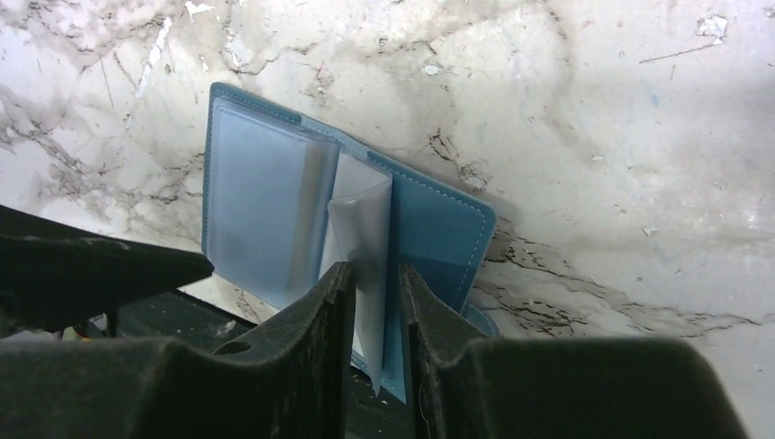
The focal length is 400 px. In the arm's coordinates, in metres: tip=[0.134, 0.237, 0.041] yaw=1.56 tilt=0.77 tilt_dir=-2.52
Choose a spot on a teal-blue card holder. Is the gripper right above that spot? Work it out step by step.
Teal-blue card holder: pixel (440, 230)
Going straight down, the gripper lands at: (383, 267)
Gap right in the picture ≈ 0.017 m
Gap up in the picture ≈ 0.013 m
Picture right, in the arm's axes = (cos(yaw), sin(yaw)) = (cos(1.56), sin(1.56)) = (0.011, 1.000)
Picture up, in the arm's axes = (-sin(yaw), cos(yaw)) = (-1.000, 0.011)
Move = gap right × picture right + gap up × picture up = 0.017 × (0.011, 1.000) + 0.013 × (-1.000, 0.011) = (-0.013, 0.017) m
Goal = tip + move = (0.134, 0.237) + (-0.013, 0.017) = (0.121, 0.254) m
Distance to move = √((-0.013)² + 0.017²) = 0.021 m
Lined up (within 0.02 m)? 0.021 ≥ 0.02, so no
